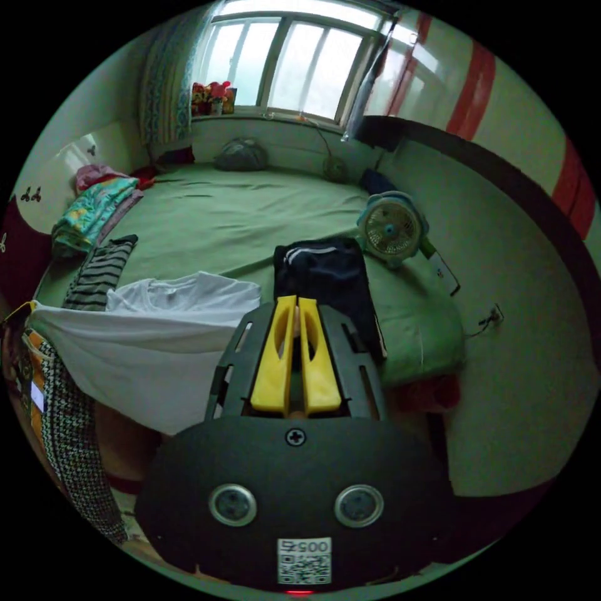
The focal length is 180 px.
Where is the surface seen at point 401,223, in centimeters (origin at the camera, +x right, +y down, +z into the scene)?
(37.7, -30.8, 57.0)

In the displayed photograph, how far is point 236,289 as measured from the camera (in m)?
0.456

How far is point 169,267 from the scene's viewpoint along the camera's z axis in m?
0.455

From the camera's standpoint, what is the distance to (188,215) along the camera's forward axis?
0.618m

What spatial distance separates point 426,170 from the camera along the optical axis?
81.9 cm

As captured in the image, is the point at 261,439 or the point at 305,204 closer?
the point at 261,439

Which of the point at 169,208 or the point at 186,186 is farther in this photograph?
the point at 186,186

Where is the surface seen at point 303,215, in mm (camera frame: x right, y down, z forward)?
(0, -422, 775)

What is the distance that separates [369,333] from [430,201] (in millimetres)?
1108

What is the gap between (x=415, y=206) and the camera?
52.2 cm

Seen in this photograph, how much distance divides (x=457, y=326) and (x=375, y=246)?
52.8 cm

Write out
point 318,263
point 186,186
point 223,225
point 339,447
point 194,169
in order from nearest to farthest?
point 339,447, point 318,263, point 223,225, point 186,186, point 194,169

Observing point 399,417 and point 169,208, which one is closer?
point 169,208

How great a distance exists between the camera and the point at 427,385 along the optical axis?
2.101ft

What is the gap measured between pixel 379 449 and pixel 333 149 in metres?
1.725

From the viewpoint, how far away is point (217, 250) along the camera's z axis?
1.763ft

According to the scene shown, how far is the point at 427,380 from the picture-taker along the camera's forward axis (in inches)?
25.48

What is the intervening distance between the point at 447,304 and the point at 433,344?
28.9 cm

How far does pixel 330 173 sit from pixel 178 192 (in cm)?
112.0

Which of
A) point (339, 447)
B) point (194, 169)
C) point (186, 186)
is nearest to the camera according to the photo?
point (339, 447)

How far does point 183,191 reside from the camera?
743 mm

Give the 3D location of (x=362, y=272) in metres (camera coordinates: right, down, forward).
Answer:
(0.161, -0.087, 0.460)

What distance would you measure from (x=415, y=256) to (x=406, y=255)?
0.254 m
